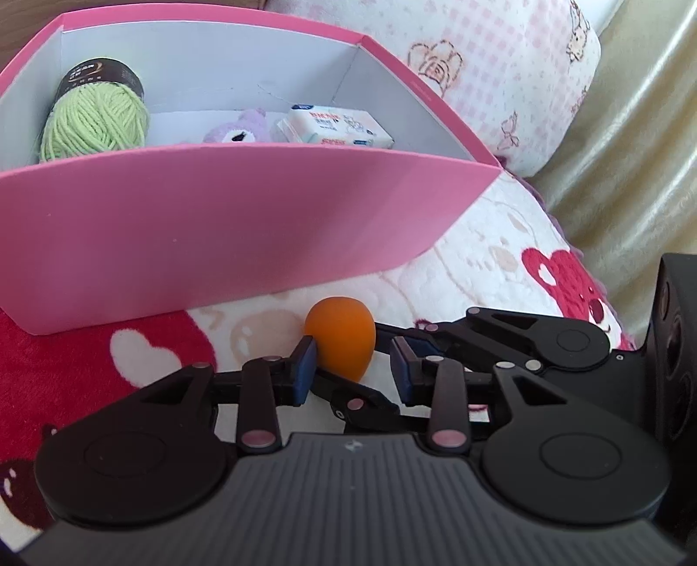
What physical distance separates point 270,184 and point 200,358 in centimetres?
10.1

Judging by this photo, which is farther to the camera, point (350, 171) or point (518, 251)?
point (518, 251)

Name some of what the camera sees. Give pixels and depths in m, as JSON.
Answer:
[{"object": "little purple plush toy", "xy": [244, 130], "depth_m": 0.208}, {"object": "small orange egg-shaped sponge", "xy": [341, 337], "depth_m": 0.153}]

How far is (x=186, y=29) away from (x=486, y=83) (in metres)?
0.389

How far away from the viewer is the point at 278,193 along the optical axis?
11.9 centimetres

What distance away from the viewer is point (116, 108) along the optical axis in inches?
5.36

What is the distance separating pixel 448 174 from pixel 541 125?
488 millimetres

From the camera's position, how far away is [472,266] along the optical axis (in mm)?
294

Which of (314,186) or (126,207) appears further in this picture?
(314,186)

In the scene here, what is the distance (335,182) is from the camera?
128 mm

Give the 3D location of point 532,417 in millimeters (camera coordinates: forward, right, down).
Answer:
(60, 41, 34)

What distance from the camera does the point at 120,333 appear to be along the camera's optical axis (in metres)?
0.138

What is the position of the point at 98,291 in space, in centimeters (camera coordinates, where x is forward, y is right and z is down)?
(11.1, -11.2, 1.0)

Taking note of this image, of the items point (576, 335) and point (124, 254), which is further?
point (576, 335)

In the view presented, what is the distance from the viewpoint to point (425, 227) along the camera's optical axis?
205 millimetres

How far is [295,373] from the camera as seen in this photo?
0.346ft

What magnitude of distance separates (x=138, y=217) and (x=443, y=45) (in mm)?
380

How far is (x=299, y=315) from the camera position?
7.70 inches
